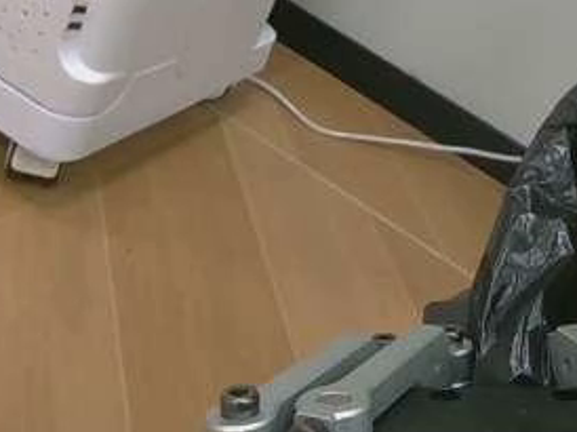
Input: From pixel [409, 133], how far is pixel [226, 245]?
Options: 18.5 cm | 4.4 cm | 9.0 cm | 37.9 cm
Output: 37.9 cm
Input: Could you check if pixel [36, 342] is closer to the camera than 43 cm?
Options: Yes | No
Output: No
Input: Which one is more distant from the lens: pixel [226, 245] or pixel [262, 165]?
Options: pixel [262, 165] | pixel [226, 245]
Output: pixel [262, 165]
